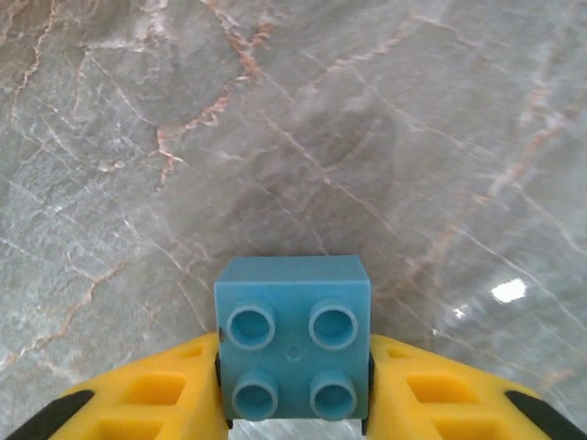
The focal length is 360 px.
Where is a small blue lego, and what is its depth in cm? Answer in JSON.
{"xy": [293, 334], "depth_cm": 7.4}
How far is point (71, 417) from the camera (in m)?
0.056
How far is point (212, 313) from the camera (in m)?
0.100
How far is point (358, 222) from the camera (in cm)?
9.1
